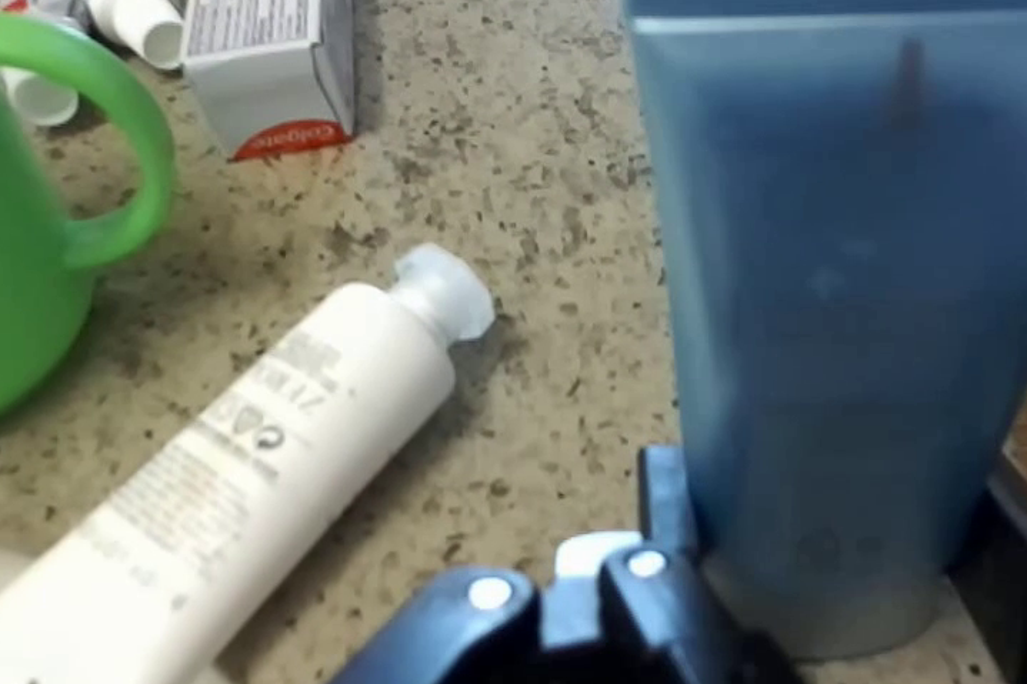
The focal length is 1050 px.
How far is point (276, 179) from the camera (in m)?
0.268
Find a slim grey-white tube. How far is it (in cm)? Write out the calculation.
Pixel: (216, 506)
Edge pixels: (172, 439), (293, 568)
Size in the image = sqrt((293 - 172)^2 + (568 - 439)^2) = 177 px
Physical size ≈ 3.1 cm
Depth = focal length * physical size / size in the image = 1050 * 3.1 / 177 = 18.4 cm
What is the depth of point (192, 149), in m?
0.278
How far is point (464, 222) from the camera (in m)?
0.254
